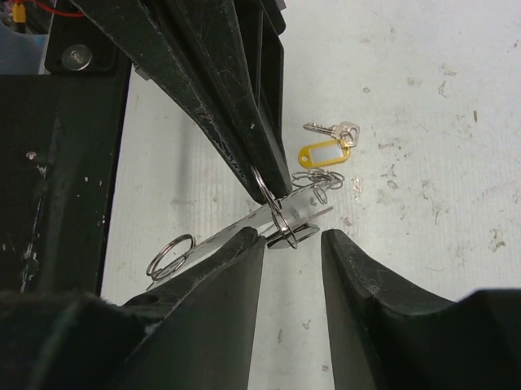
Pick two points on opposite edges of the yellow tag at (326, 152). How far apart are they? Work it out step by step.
Actual size ≈ 5.0 cm
Endpoints: (298, 159), (349, 148)
Size in pixels = √((349 - 298)² + (159 - 148)²) = 52 px
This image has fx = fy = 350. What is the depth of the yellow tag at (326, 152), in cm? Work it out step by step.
Depth = focal length · actual size / size in pixels = 350 · 5.0 / 52 = 33.7 cm
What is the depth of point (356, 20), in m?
0.374
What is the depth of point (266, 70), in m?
0.164
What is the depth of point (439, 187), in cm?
32.8
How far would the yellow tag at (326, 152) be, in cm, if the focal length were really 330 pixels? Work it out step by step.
Depth = focal length · actual size / size in pixels = 330 · 5.0 / 52 = 31.7 cm
